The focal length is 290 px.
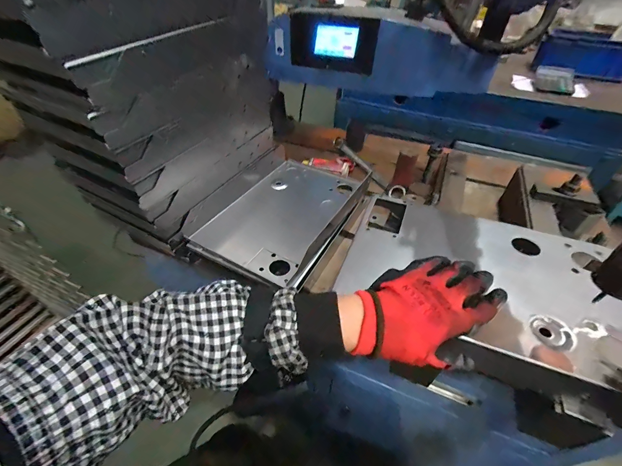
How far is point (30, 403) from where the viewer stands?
0.171 meters

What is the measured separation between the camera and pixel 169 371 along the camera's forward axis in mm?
224

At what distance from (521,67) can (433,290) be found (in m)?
1.539

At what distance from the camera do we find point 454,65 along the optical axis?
62.3cm

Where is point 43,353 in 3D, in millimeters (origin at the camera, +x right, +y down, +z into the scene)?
(-181, 81, 193)

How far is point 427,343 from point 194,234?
394mm

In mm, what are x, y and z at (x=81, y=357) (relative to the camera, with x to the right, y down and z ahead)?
(-158, 85, 196)

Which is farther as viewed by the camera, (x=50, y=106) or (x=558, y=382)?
(x=50, y=106)

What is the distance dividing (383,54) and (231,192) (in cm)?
44.4

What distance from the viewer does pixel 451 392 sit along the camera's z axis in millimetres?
501

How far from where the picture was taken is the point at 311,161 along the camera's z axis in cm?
70.0

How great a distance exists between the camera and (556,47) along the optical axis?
118.9cm

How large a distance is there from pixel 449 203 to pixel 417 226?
166 mm

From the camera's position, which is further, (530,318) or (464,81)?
(464,81)

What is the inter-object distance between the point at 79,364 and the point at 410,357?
252mm

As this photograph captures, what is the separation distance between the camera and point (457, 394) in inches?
19.61

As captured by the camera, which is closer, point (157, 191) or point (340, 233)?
point (157, 191)

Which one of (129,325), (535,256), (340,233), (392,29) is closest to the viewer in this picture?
(129,325)

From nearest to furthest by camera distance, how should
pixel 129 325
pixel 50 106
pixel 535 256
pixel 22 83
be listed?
pixel 129 325 → pixel 22 83 → pixel 50 106 → pixel 535 256

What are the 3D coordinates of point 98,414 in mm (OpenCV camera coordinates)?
(-140, 119, 187)

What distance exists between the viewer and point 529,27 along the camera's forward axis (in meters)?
0.560

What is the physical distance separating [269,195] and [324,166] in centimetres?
17.2

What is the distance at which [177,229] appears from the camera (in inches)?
18.35
